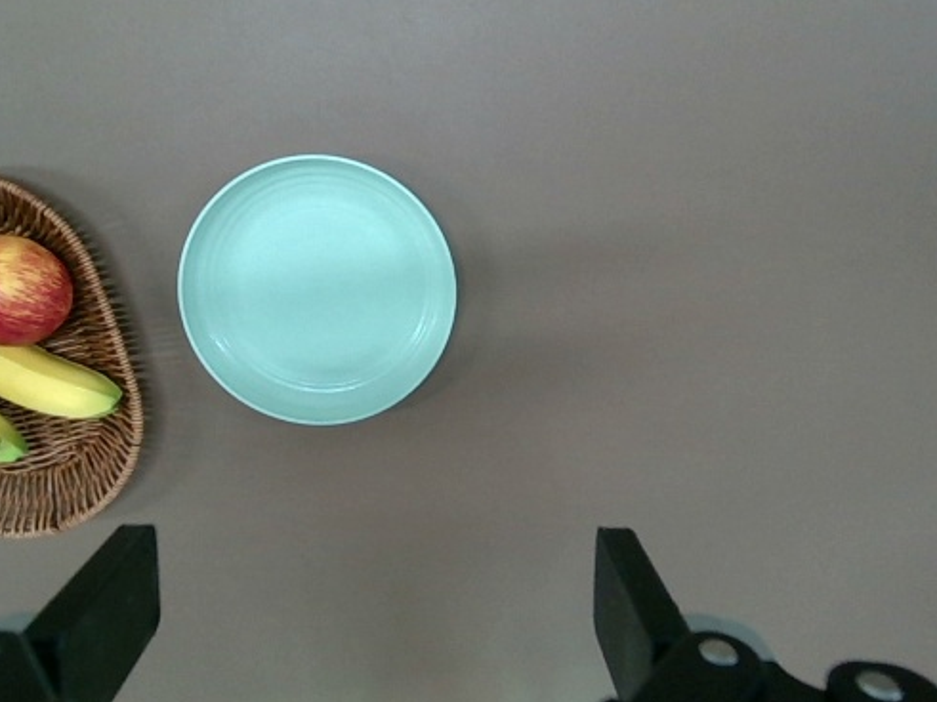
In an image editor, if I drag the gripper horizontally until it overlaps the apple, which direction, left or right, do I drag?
left
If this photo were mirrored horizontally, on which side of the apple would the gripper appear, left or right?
left
